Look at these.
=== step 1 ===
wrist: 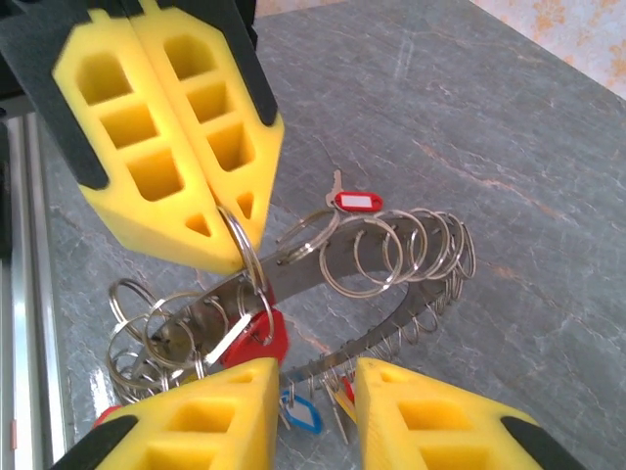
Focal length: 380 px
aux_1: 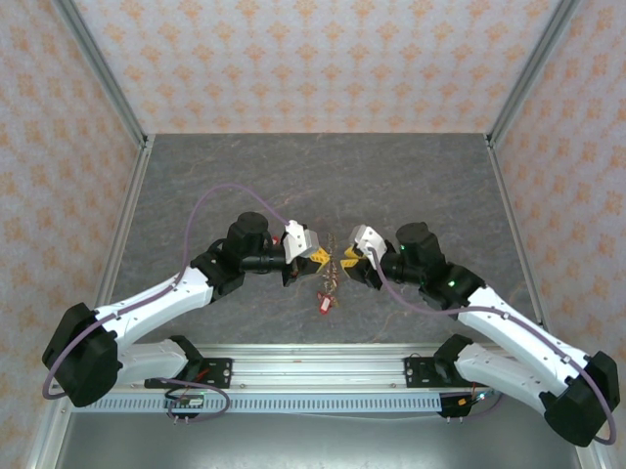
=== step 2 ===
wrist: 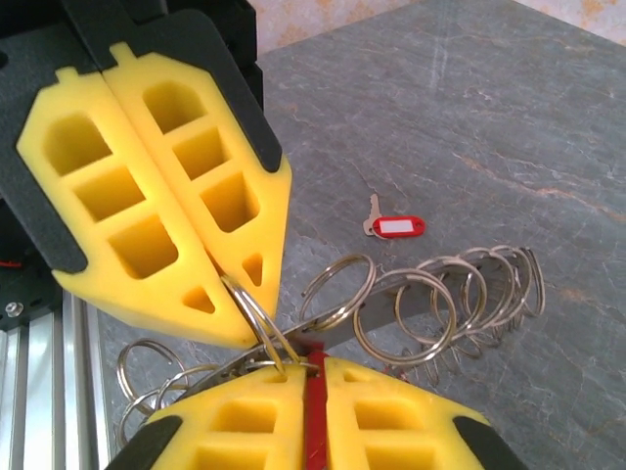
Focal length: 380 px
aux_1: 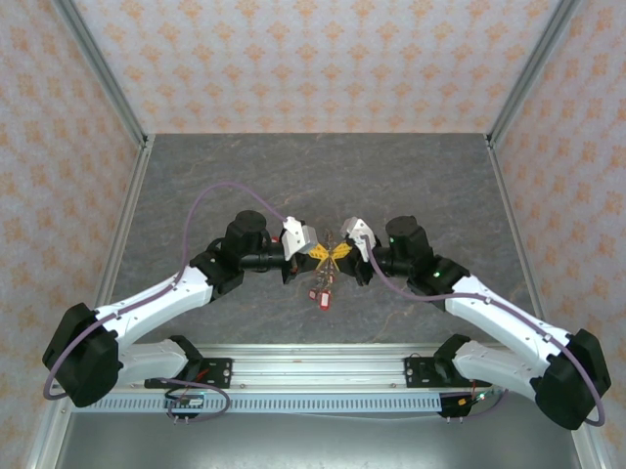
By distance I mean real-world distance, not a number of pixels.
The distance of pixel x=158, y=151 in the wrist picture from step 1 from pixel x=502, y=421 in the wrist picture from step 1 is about 3.4 inches.
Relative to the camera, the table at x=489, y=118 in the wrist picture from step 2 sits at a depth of 17.6 inches.
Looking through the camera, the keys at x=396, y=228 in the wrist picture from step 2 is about 14.0 inches away.
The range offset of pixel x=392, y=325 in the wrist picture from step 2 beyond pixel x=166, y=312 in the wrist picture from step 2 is 8.9 inches.
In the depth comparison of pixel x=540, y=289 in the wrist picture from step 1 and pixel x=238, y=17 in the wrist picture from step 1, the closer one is pixel x=238, y=17 in the wrist picture from step 1.
